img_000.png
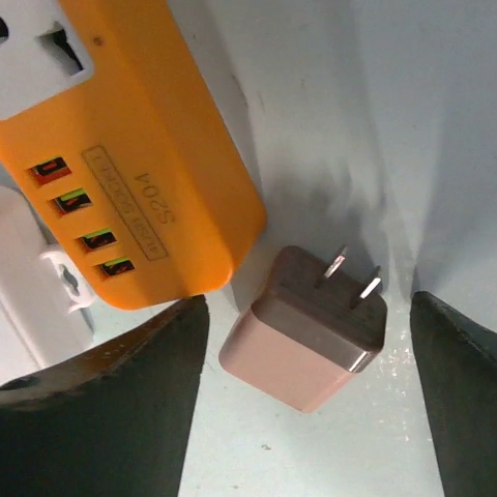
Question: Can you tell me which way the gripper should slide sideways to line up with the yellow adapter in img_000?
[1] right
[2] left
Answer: [2]

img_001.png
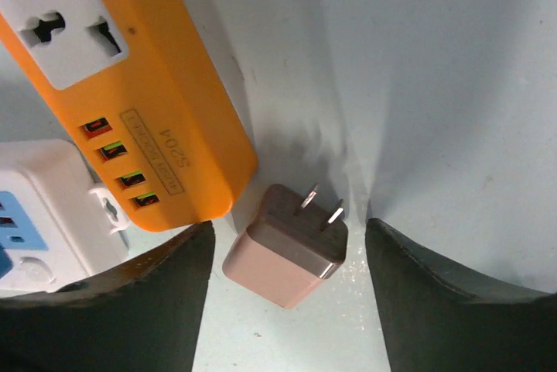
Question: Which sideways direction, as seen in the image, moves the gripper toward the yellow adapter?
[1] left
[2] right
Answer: [1]

